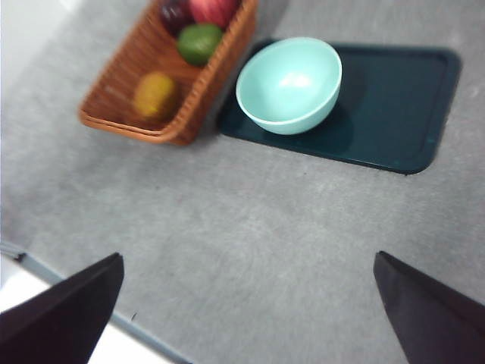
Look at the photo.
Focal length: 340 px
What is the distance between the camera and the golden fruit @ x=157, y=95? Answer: Around 45.4 centimetres
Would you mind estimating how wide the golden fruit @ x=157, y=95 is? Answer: Around 5.7 centimetres
